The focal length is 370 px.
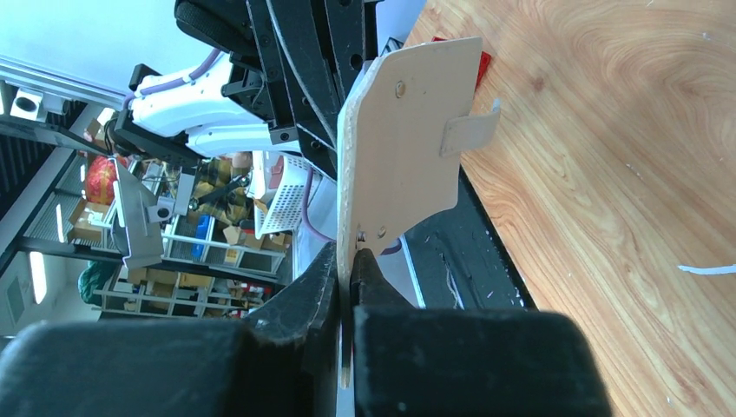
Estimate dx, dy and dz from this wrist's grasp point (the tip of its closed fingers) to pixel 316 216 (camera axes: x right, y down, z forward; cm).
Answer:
(-10.9, 0.7, 74.5)

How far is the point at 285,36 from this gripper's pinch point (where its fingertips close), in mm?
121

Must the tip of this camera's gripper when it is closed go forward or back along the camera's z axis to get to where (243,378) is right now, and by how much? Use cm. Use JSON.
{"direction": "back", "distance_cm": 11.5}

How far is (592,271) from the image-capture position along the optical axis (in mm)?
262

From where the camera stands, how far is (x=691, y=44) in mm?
235

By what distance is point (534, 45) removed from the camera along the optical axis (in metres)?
0.36

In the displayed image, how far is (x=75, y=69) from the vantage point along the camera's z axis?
66.6 cm

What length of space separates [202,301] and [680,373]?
4.64 meters

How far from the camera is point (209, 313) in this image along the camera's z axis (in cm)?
427.9

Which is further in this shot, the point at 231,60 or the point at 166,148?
the point at 166,148

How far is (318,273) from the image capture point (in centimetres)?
10.9

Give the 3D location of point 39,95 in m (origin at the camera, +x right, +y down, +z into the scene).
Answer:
(-0.586, -0.199, 0.666)

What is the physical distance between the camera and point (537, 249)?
307 millimetres

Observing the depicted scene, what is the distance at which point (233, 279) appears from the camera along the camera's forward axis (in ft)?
13.60

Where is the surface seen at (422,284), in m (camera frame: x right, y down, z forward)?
(0.068, 0.091, 0.436)

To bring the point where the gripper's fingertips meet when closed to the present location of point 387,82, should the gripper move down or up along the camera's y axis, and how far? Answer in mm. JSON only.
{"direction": "up", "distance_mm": 58}

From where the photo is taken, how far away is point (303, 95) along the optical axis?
0.22 metres

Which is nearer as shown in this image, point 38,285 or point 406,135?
point 406,135

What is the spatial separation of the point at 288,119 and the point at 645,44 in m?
0.26

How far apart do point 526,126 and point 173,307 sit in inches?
184.87

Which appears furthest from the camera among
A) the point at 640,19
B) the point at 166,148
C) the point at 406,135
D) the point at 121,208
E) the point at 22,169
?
the point at 22,169

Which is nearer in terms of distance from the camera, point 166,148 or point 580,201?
point 580,201

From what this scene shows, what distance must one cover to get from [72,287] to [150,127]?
4.79m

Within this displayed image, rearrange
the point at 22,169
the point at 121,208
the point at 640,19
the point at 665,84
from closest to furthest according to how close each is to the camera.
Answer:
the point at 665,84 < the point at 640,19 < the point at 121,208 < the point at 22,169

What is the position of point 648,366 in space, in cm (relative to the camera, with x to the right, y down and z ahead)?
(16.9, 9.5, 21.8)

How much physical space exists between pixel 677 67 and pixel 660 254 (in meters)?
0.12

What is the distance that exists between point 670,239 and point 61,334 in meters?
0.28
